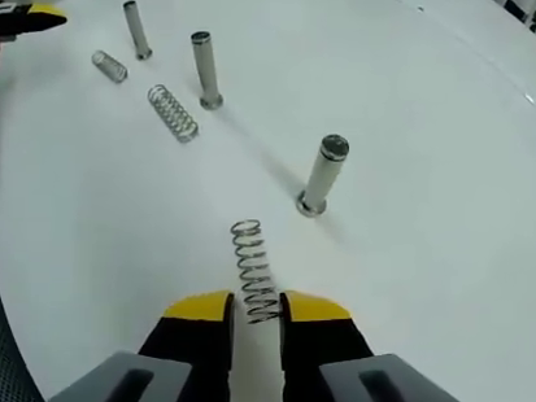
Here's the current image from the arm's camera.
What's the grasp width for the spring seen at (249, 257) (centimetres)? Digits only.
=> 1.6
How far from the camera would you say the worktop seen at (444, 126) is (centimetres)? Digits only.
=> 18.5
